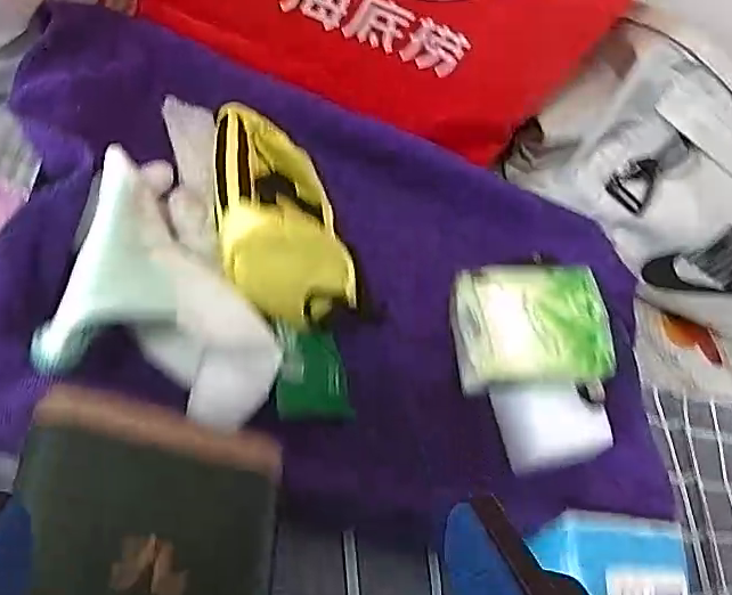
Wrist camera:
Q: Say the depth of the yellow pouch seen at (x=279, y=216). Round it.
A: about 26 cm
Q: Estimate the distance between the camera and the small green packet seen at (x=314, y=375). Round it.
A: about 28 cm
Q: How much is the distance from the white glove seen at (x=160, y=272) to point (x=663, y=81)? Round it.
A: about 33 cm
